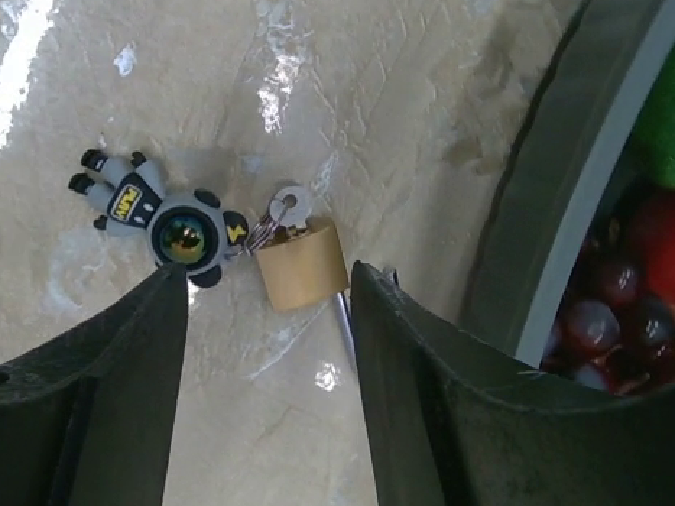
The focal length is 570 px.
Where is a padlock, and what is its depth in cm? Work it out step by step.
Location: (305, 271)
Edges: (263, 277), (342, 251)
Size in the image = sqrt((342 - 263)^2 + (277 - 251)^2) = 83 px
True size: about 2.9 cm
Depth = focal length * true size / size in the image = 570 * 2.9 / 83 = 19.9 cm
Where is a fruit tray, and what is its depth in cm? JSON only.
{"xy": [597, 86], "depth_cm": 16.3}
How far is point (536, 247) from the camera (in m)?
0.167
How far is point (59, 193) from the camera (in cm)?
19.1
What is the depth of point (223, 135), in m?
0.195
